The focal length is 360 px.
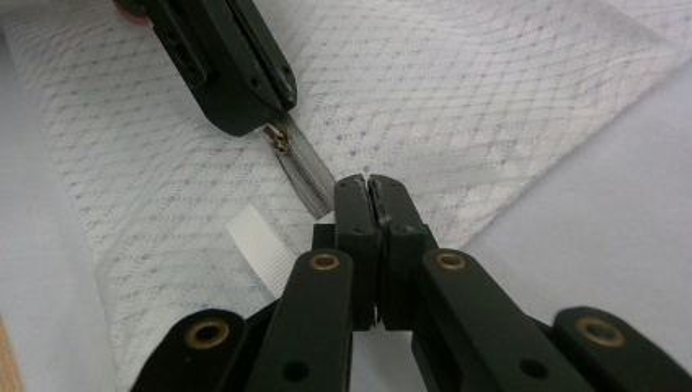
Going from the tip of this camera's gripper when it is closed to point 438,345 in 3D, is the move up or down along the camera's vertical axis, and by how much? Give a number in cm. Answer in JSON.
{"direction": "down", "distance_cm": 2.0}

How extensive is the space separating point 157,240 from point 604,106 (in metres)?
0.164

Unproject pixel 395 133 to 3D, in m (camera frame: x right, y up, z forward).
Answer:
(0.018, 0.023, 0.130)

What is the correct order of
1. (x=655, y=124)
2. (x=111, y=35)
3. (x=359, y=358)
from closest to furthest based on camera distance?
(x=359, y=358) → (x=655, y=124) → (x=111, y=35)

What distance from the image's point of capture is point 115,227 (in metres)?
0.126

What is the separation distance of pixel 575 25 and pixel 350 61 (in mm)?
92

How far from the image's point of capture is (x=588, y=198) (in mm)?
112

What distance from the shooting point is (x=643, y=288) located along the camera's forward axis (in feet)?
0.325

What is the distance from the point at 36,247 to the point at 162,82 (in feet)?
0.262

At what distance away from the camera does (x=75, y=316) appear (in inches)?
4.53

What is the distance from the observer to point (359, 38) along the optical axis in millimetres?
153

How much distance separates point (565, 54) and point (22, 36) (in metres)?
0.251

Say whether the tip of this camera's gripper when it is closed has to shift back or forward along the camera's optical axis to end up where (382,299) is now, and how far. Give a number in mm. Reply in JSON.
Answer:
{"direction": "back", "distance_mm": 36}

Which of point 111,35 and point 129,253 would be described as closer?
point 129,253

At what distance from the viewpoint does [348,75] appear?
14.4 cm

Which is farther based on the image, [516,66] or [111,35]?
[111,35]

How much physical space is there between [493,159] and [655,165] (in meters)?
0.050

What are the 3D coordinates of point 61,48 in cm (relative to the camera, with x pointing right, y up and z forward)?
(-13.6, 7.0, 16.8)

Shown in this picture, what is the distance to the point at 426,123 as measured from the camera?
13.0cm

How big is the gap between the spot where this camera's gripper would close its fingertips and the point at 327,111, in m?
0.049

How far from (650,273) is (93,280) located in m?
0.174

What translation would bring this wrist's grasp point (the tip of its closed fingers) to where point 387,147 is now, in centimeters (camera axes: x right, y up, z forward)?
(0.6, 2.4, 1.5)

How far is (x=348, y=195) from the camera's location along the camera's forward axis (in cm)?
9.0

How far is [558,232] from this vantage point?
0.108 meters

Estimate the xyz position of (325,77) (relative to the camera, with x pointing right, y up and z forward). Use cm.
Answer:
(-0.8, 4.8, 14.5)

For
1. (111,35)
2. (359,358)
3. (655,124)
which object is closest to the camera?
(359,358)

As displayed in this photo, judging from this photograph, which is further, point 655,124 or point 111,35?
point 111,35
